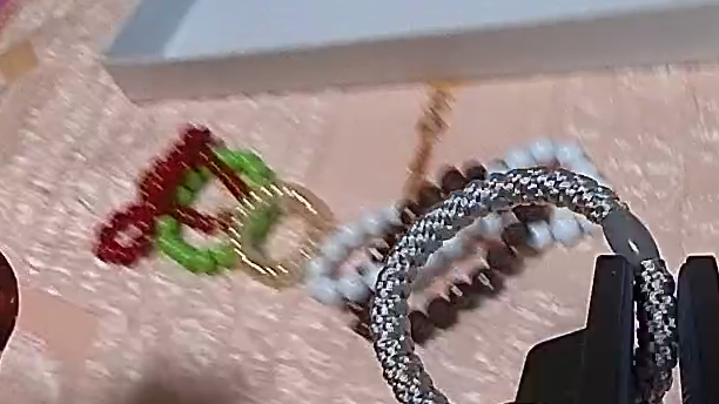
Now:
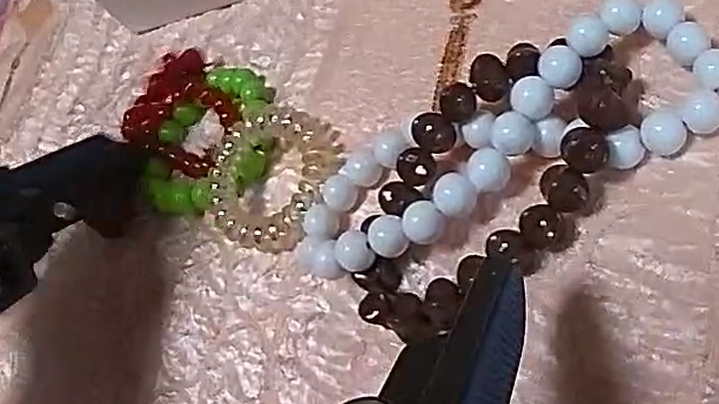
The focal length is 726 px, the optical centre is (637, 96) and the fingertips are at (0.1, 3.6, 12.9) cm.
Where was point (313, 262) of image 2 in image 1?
[319, 293]
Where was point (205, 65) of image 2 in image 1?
[212, 143]
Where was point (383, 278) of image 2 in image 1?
[371, 307]
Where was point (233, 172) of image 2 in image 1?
[247, 228]
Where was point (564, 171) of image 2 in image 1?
[500, 247]
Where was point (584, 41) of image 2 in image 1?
[516, 163]
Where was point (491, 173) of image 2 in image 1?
[451, 244]
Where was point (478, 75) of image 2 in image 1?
[443, 179]
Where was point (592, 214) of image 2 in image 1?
[515, 275]
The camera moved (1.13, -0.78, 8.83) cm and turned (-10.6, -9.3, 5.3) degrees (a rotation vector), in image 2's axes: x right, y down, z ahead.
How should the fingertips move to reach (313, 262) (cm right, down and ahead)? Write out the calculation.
Same point in image 1: (319, 293)
Lens distortion: noticeable, but triangulation still works here
With the camera's turn undone = (319, 293) rotated by (10.6, 9.3, -5.3) degrees = (471, 168)
Disparity in x = 471 - 313 = 158 px
Pixels from centre = 471 - 637 = -166 px
Depth = (focal length * move right - pixels from centre * move ahead) / disparity = (726 * 1.13 - (-166) * 8.83) / 158 = (820.38 - (-1465.78)) / 158 = 2286.16 / 158 = 14.5 cm
Right of the camera: about -7.1 cm
Down from the camera: about 3.7 cm
From the fingertips = (right, down, depth) - fingertips = (-7.1, 3.7, 14.5) - (0.1, 3.6, 12.9) = (-7.2, 0.1, 1.6) cm
Between the fingers? no
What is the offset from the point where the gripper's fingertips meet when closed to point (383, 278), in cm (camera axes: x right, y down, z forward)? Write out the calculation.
Same point in image 1: (371, 307)
Lens distortion: too large to triangulate
Depth: about 15.3 cm
Right of the camera: about -5.7 cm
Down from the camera: about 4.1 cm
From the fingertips = (right, down, depth) - fingertips = (-5.7, 4.1, 15.3) - (0.1, 3.6, 12.9) = (-5.8, 0.5, 2.4) cm
Between the fingers? no
